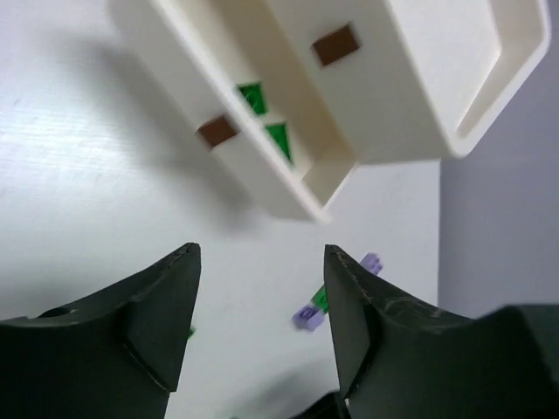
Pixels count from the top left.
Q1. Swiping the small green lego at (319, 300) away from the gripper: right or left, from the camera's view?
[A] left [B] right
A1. B

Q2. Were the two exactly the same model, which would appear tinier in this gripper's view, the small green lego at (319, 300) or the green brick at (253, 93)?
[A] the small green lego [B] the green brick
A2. A

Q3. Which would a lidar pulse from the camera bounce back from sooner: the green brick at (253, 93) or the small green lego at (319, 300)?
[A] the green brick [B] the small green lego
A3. A

